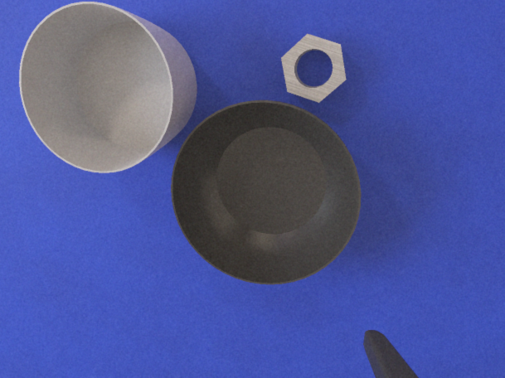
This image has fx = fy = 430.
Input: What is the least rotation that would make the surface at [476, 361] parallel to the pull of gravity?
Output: 90 deg
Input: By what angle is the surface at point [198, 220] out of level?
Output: 63 deg
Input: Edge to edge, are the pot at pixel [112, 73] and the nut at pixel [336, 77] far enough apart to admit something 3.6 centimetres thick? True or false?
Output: true
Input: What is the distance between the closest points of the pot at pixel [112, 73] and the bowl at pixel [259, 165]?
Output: 1.0 centimetres
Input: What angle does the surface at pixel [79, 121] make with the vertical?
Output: 6 deg
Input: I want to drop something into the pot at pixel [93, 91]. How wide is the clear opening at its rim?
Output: 10.2 centimetres
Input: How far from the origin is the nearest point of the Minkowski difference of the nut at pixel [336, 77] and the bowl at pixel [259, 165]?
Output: 1.1 centimetres
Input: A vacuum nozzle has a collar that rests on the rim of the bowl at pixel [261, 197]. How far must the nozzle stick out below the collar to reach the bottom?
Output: 3.9 centimetres
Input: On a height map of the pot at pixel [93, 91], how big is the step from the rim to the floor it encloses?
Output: 5.6 centimetres
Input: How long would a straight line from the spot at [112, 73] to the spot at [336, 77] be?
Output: 16.4 centimetres
